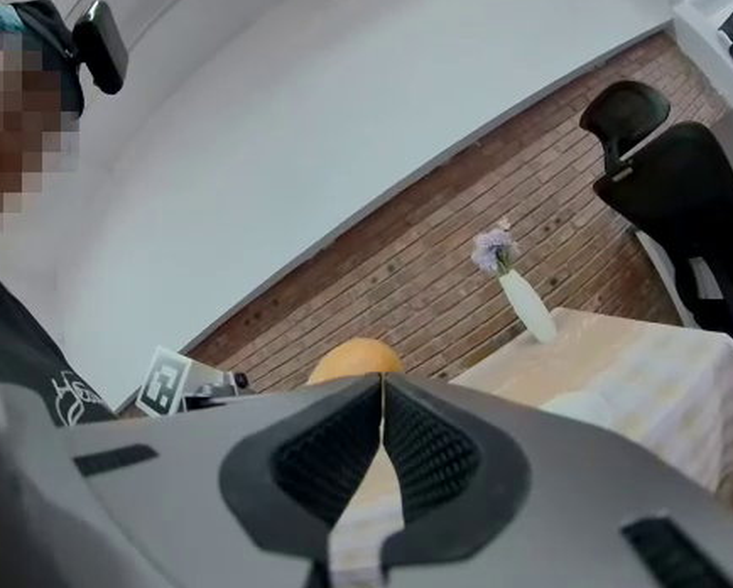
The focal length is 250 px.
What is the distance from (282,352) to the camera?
1169 mm

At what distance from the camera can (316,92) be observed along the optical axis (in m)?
0.961

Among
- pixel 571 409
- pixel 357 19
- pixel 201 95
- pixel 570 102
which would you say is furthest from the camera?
pixel 201 95

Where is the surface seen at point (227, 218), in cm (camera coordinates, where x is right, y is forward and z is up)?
(-66.3, 109.1, 33.5)

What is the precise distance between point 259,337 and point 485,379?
995 mm

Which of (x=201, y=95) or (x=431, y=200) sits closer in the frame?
(x=431, y=200)

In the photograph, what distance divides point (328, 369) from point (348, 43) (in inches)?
58.69

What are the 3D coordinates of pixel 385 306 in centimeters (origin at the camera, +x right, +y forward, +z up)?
(7.8, 103.8, -5.2)

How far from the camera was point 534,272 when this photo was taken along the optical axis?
2.882 feet

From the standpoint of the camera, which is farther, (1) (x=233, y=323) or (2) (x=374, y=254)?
(1) (x=233, y=323)

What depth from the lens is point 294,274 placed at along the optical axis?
44.99 inches

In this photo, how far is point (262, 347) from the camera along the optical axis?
1198 millimetres

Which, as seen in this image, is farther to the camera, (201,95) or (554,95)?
(201,95)

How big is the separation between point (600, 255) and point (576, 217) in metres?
0.189

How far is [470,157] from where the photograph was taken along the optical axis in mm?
922

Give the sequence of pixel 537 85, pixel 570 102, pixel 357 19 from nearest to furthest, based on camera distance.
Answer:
pixel 537 85, pixel 570 102, pixel 357 19

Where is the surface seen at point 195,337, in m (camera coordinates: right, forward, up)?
(-0.849, 1.164, -0.237)

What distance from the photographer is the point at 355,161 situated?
920 millimetres

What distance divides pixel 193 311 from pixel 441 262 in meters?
1.195

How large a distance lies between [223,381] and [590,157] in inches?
55.45

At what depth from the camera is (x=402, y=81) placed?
0.857m

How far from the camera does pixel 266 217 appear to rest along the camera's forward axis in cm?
103.3

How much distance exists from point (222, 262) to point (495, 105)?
1.371 metres
